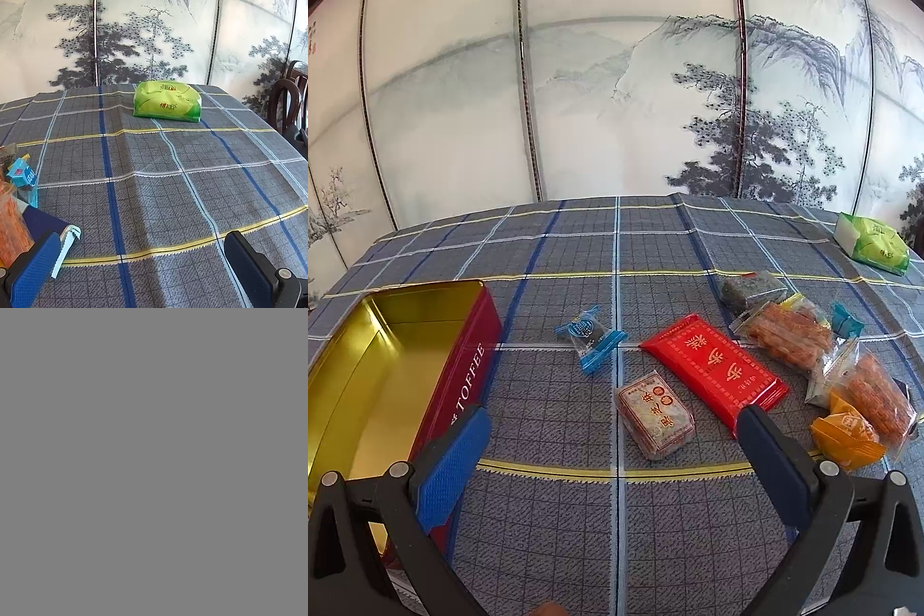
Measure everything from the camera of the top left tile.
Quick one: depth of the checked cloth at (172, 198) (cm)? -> approx. 23.1 cm
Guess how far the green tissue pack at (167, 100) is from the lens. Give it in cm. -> approx. 37.0 cm
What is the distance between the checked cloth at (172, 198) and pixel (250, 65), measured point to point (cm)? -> approx. 92.0 cm
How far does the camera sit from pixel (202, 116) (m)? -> approx. 0.427 m
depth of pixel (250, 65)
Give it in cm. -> approx. 82.7 cm
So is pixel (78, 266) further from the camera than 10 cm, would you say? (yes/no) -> yes
